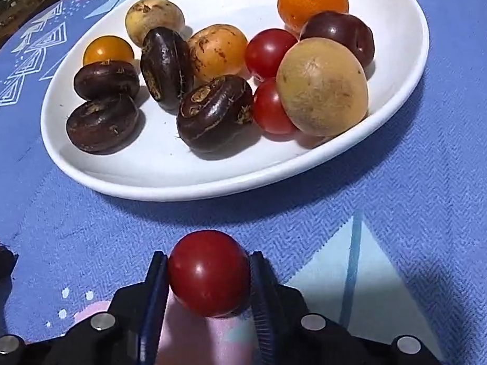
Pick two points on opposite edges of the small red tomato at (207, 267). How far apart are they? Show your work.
Actual size: about 3.3 cm
Edge pixels: (204, 230), (213, 316)
Apparent size = sqrt((213 - 204)^2 + (316 - 230)^2) = 86 px
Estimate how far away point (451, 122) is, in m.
0.14
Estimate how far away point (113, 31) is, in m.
0.26
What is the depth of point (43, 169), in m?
0.22
